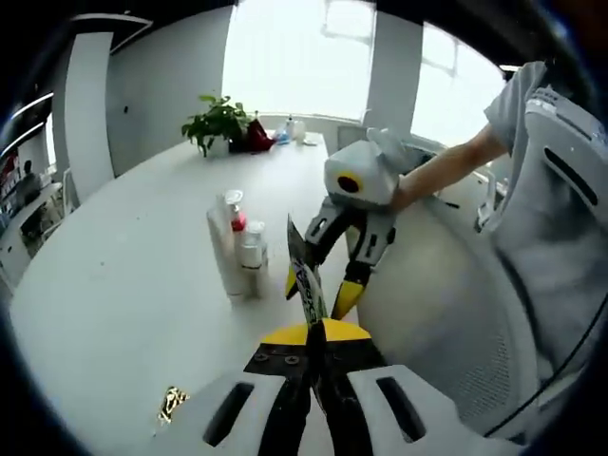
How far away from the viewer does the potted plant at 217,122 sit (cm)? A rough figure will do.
It's roughly 83 cm from the lens.

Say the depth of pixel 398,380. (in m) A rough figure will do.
It's about 0.05 m away.

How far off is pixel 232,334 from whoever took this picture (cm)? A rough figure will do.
It's roughly 26 cm from the lens.

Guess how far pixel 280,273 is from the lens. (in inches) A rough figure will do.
Around 15 in.

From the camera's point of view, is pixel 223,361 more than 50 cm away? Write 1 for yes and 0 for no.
0

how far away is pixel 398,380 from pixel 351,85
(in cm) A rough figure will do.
I'd say 268 cm.

